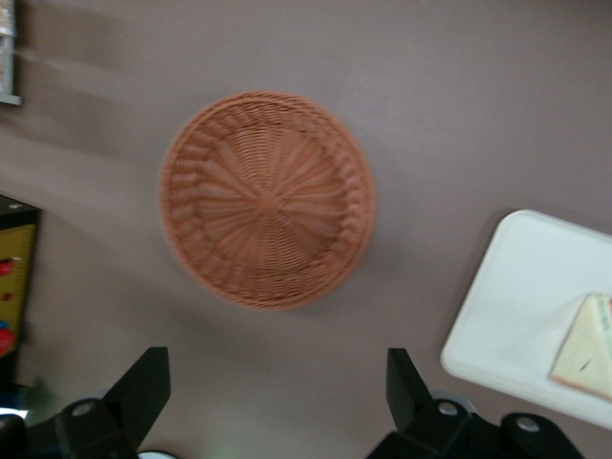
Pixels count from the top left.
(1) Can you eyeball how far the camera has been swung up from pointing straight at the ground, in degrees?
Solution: 12 deg.
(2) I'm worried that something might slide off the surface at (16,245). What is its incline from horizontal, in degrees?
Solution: 89 deg.
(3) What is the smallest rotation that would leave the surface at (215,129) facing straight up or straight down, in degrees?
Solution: 57 deg.
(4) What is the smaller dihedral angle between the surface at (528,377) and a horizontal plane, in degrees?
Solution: 1 deg.
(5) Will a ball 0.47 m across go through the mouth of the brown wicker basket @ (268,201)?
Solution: No.
